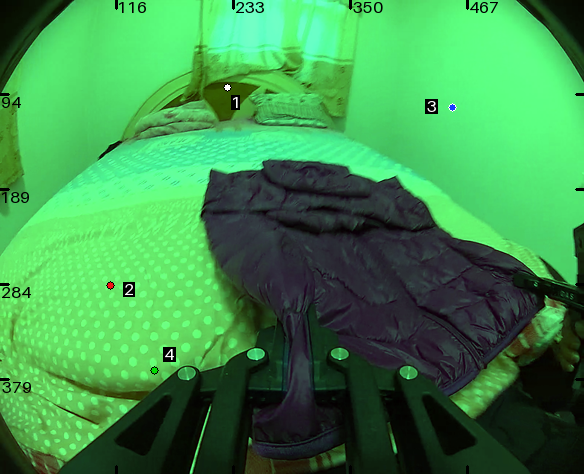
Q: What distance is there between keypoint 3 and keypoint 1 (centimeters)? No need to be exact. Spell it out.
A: One hundred eighty centimetres.
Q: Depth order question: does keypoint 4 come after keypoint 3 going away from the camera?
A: No.
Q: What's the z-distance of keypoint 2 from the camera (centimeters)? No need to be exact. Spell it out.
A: Twenty-four centimetres.
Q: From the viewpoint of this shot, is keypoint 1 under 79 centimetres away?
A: No.
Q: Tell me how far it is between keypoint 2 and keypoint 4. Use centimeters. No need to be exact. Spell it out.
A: Fifteen centimetres.
